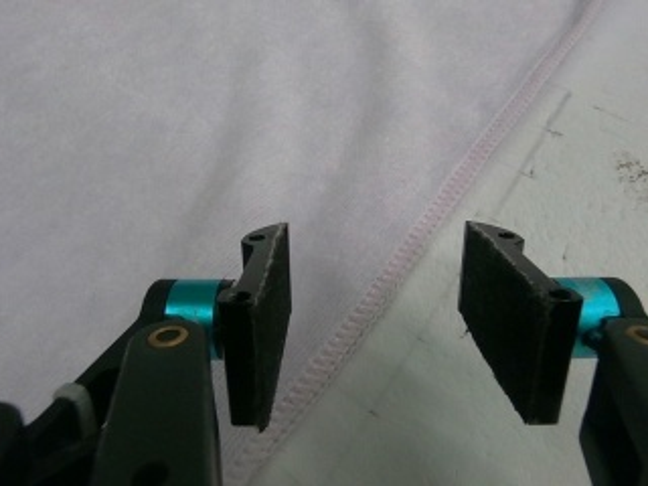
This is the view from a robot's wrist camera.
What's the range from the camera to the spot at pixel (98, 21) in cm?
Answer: 20.0
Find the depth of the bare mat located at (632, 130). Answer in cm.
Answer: 15.7
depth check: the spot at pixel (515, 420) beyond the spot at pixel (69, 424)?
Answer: Yes.
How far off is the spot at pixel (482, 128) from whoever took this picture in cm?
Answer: 16.1
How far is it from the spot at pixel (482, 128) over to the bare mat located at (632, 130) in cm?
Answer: 5.4
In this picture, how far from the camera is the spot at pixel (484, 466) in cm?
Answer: 10.5
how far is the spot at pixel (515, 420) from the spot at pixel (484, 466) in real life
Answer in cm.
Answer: 1.4
